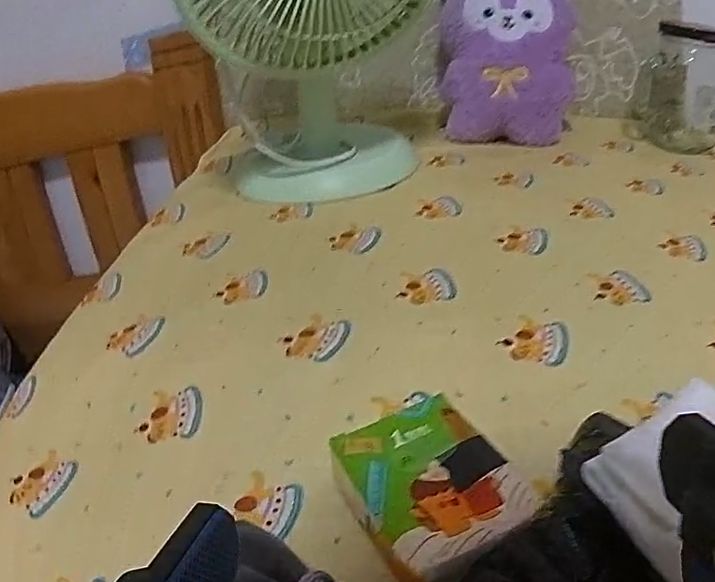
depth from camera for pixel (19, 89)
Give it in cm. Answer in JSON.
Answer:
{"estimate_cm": 66.7}
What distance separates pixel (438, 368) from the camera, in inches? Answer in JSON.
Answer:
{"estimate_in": 11.0}
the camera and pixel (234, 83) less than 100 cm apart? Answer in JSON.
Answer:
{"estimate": true}
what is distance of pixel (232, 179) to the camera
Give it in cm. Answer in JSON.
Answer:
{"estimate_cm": 54.1}
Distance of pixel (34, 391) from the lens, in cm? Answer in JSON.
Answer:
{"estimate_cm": 29.9}
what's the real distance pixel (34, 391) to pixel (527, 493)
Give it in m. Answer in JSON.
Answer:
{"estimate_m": 0.277}
